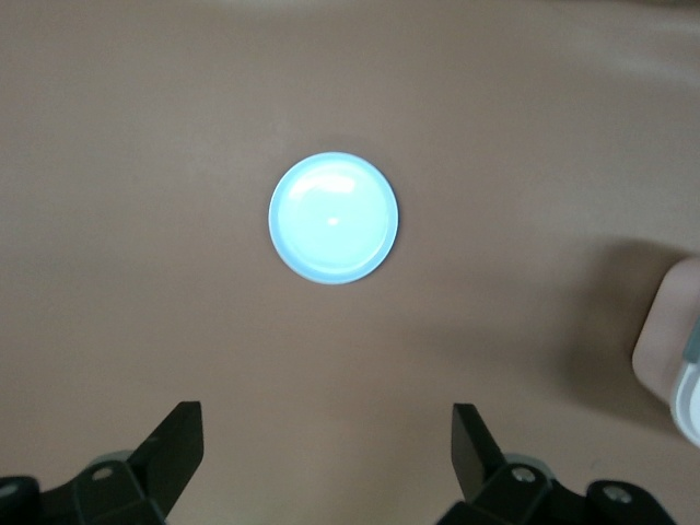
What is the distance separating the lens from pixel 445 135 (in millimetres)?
596

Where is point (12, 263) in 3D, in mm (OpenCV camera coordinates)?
(-544, -7, 670)

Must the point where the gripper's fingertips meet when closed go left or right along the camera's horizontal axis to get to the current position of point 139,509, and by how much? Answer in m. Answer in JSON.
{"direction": "left", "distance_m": 0.033}

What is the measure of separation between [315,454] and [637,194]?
0.612 meters

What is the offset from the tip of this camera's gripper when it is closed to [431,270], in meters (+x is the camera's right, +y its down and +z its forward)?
(0.125, -0.057, 0.457)

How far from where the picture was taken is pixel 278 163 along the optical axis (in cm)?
61.8

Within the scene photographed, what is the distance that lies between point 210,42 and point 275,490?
69.6 cm

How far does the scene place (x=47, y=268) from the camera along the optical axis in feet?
2.189

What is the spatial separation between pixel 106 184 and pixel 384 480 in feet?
2.071

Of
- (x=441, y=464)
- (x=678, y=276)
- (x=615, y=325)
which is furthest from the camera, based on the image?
(x=441, y=464)

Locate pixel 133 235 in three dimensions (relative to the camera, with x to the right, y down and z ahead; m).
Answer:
(-0.338, -0.049, 0.649)

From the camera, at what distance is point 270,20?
59.4cm

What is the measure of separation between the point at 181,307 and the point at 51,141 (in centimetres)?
31.9

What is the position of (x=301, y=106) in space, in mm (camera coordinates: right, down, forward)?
(-75, -230, 606)

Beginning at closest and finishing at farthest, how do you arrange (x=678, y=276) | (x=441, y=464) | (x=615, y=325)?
(x=678, y=276) < (x=615, y=325) < (x=441, y=464)

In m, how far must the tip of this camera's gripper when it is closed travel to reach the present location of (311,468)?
0.577

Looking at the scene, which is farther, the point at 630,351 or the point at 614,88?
the point at 630,351

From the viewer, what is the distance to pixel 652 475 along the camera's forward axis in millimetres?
634

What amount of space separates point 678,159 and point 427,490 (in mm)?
607

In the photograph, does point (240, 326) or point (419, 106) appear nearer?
point (419, 106)

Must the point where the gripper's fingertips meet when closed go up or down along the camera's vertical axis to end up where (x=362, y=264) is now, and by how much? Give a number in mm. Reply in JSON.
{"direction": "up", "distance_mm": 67}

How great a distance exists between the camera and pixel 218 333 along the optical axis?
0.658 m

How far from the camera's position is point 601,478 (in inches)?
25.23

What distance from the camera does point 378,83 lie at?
0.594 m

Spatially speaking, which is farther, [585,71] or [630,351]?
[630,351]

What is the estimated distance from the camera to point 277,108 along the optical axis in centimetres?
60.9

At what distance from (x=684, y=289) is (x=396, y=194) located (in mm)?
389
